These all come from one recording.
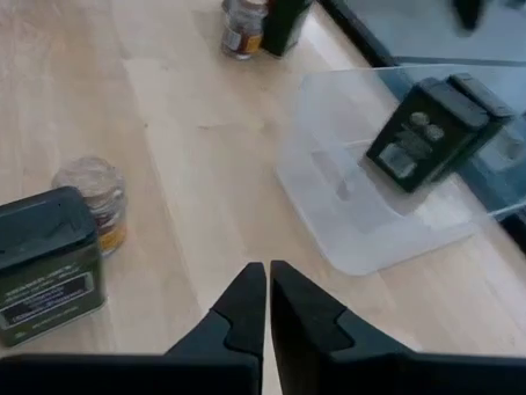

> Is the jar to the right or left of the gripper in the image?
Left.
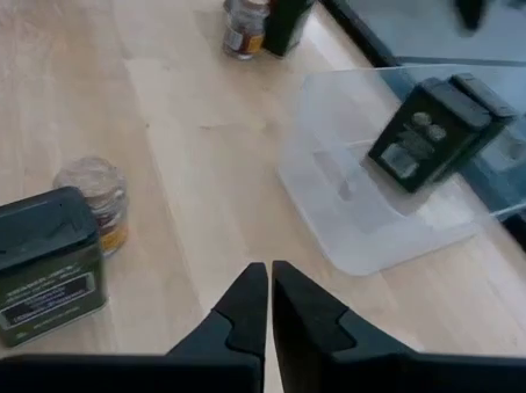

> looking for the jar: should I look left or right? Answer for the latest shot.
Left.
